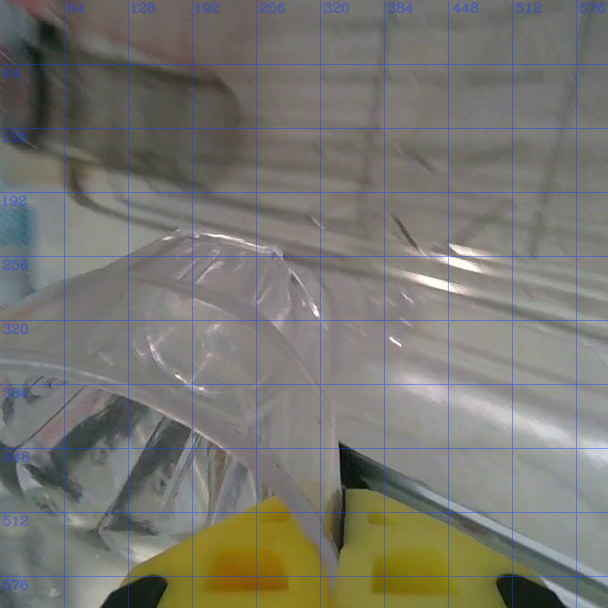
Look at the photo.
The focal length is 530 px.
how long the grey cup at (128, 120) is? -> Looks like 6.7 in.
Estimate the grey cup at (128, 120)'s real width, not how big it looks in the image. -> It's about 2.8 in across.
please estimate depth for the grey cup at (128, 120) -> Looks like 13.1 in.
